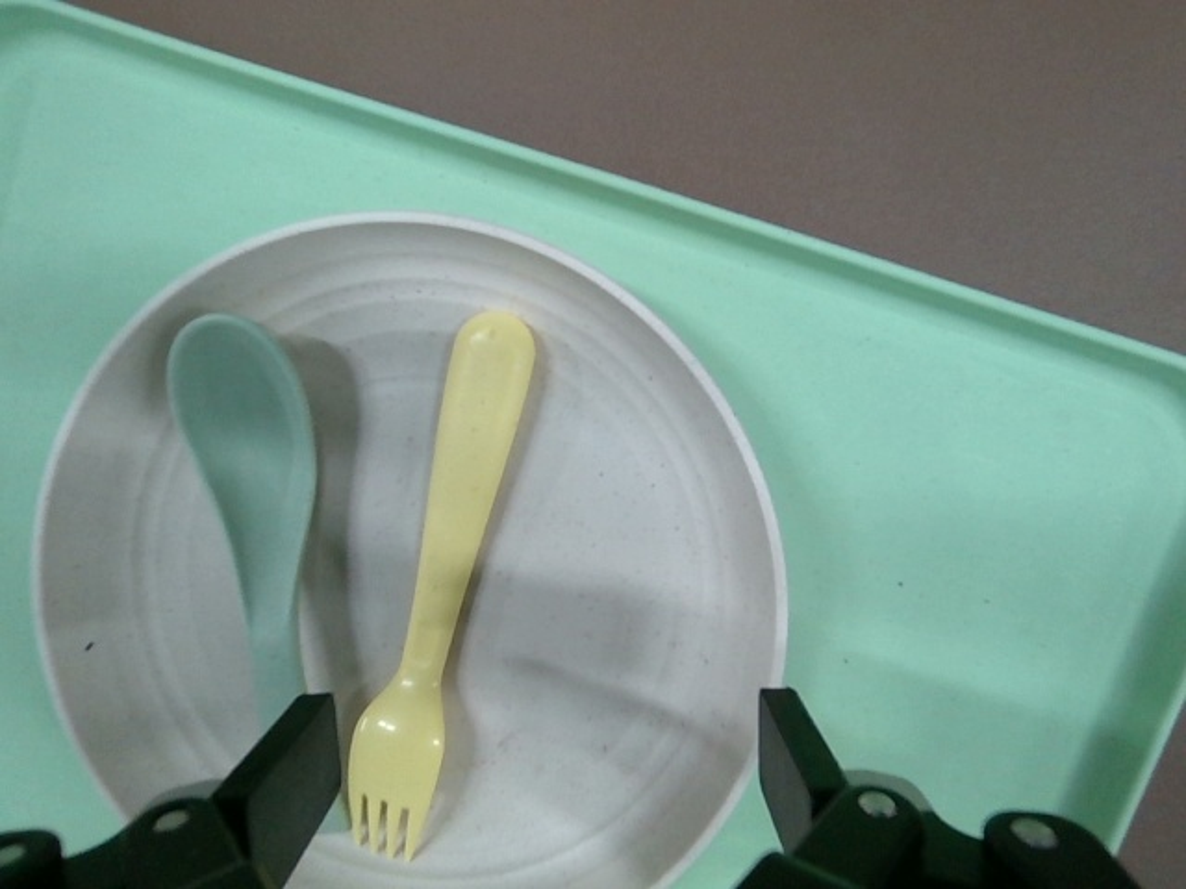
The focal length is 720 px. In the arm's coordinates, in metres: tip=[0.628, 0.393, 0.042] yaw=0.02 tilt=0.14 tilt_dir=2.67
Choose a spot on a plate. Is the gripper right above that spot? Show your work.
Plate: pixel (619, 643)
Spot straight below the gripper: (572, 658)
Gap right in the picture ≈ 0.013 m
Gap up in the picture ≈ 0.005 m
Picture right, in the arm's axes = (cos(yaw), sin(yaw)) = (cos(0.02), sin(0.02)) = (1.000, 0.020)
Picture up, in the arm's axes = (-sin(yaw), cos(yaw)) = (-0.020, 1.000)
Move = gap right × picture right + gap up × picture up = 0.013 × (1.000, 0.020) + 0.005 × (-0.020, 1.000) = (0.013, 0.005) m
Target = tip + move = (0.628, 0.393) + (0.013, 0.005) = (0.641, 0.398) m
Distance to move = √(0.013² + 0.005²) = 0.014 m
Lined up (within 0.02 m)? 0.014 < 0.02, so yes
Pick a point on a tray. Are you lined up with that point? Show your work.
Tray: pixel (970, 452)
Spot straight below the gripper: (572, 658)
Gap right in the picture ≈ 0.105 m
Gap up in the picture ≈ 0.056 m
Picture right, in the arm's axes = (cos(yaw), sin(yaw)) = (cos(0.02), sin(0.02)) = (1.000, 0.020)
Picture up, in the arm's axes = (-sin(yaw), cos(yaw)) = (-0.020, 1.000)
Move = gap right × picture right + gap up × picture up = 0.105 × (1.000, 0.020) + 0.056 × (-0.020, 1.000) = (0.104, 0.058) m
Target = tip + move = (0.628, 0.393) + (0.104, 0.058) = (0.732, 0.451) m
Distance to move = √(0.104² + 0.058²) = 0.119 m
Lined up (within 0.02 m)? 0.119 ≥ 0.02, so no
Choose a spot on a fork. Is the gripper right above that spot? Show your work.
Fork: pixel (397, 749)
Spot straight below the gripper: (572, 658)
Gap right in the picture ≈ -0.047 m
Gap up in the picture ≈ -0.023 m
Picture right, in the arm's axes = (cos(yaw), sin(yaw)) = (cos(0.02), sin(0.02)) = (1.000, 0.020)
Picture up, in the arm's axes = (-sin(yaw), cos(yaw)) = (-0.020, 1.000)
Move = gap right × picture right + gap up × picture up = -0.047 × (1.000, 0.020) + (-0.023) × (-0.020, 1.000) = (-0.047, -0.024) m
Target = tip + move = (0.628, 0.393) + (-0.047, -0.024) = (0.581, 0.369) m
Distance to move = √((-0.047)² + (-0.024)²) = 0.053 m
Lined up (within 0.02 m)? 0.053 ≥ 0.02, so no
